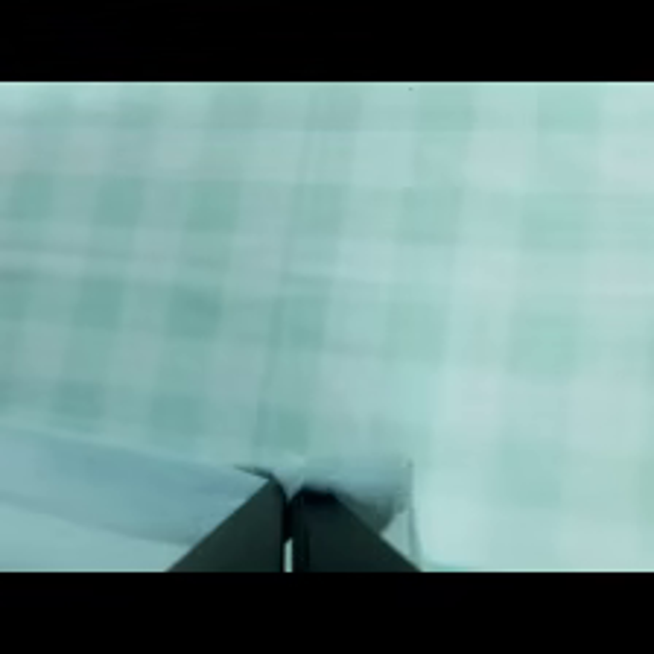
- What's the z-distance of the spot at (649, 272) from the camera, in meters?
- around 0.412 meters
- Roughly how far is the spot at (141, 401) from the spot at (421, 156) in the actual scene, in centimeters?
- around 26.4 centimeters
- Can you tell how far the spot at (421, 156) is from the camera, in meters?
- around 0.465 meters
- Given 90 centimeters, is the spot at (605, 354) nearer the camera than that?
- yes
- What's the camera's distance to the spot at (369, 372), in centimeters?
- around 44.6 centimeters
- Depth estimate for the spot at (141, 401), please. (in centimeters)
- around 48.6 centimeters
